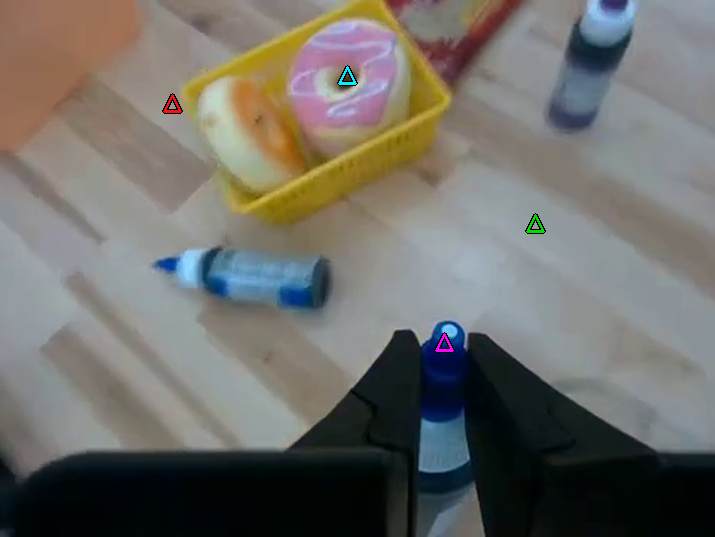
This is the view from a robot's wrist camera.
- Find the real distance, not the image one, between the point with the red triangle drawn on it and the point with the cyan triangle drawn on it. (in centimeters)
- 17.7 cm.
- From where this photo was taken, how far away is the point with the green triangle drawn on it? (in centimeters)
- 32.6 cm.
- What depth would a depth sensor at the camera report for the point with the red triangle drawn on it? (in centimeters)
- 41.3 cm.
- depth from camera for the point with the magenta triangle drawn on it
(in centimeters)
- 9.5 cm.
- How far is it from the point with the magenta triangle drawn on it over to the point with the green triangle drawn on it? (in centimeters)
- 25.8 cm.
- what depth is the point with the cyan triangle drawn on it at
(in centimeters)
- 31.4 cm.
